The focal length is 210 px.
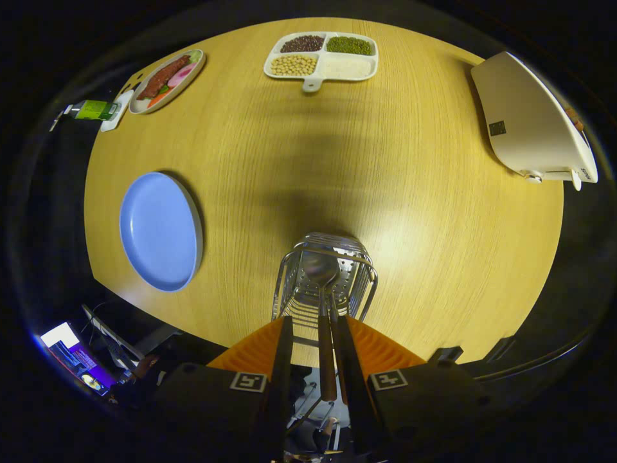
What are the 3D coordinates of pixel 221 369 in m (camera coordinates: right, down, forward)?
(-0.037, 0.064, 0.063)

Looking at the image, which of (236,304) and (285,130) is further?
(236,304)

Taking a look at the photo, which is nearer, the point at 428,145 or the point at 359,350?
the point at 359,350

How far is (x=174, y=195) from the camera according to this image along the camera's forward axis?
10.07 inches

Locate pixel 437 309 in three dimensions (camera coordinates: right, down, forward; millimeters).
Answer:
(169, 116, 221)

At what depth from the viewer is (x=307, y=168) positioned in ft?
0.741

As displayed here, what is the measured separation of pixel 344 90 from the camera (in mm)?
200

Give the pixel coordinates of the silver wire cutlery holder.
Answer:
(345, 272)

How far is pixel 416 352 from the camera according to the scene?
0.237 meters

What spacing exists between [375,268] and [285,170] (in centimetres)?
16.5

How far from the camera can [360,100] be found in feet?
0.652

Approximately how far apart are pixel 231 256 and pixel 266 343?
0.190m

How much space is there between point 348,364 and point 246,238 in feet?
0.691

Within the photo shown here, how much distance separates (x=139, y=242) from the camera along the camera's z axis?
0.287 metres

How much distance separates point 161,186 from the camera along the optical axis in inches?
10.05

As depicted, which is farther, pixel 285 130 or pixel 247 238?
pixel 247 238

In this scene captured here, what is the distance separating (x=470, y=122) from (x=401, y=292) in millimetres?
270

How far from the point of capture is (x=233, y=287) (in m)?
0.275

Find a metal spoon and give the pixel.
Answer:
(322, 302)

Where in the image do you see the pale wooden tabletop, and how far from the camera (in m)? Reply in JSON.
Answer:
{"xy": [413, 193], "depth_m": 0.206}

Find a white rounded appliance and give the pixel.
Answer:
(532, 125)
